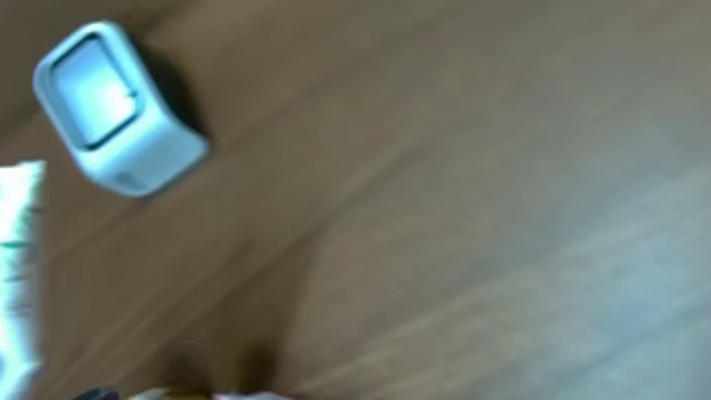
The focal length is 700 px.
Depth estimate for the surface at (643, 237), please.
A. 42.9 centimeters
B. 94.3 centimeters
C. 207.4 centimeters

A

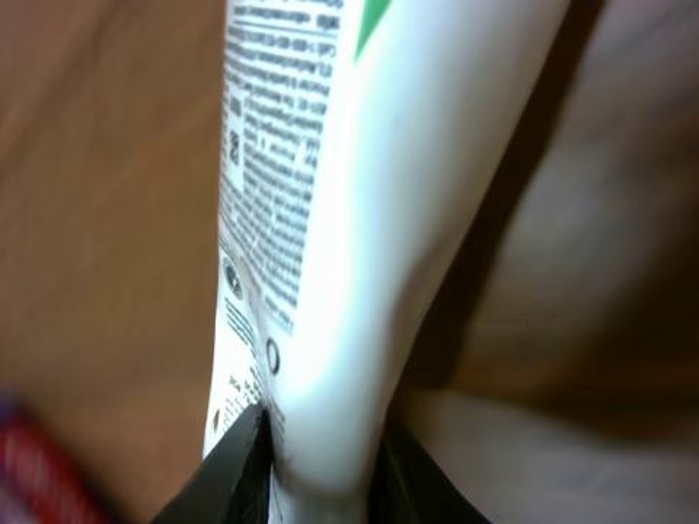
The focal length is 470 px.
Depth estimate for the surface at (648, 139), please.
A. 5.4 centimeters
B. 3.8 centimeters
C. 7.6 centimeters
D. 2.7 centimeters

C

